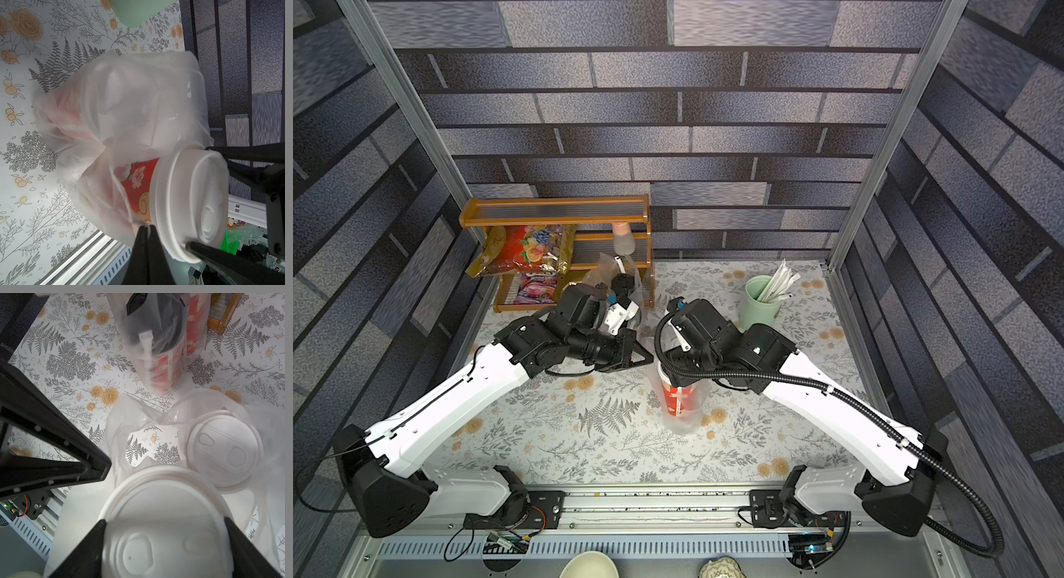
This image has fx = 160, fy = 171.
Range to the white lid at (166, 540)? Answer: approx. 8.6 cm
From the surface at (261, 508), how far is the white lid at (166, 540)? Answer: approx. 30.8 cm
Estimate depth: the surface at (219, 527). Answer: approx. 8.2 cm
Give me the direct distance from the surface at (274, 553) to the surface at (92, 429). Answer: approx. 45.7 cm
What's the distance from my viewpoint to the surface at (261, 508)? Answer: approx. 28.5 cm
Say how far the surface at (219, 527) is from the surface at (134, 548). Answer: approx. 4.7 cm
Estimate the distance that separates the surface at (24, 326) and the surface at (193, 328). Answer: approx. 53.2 cm
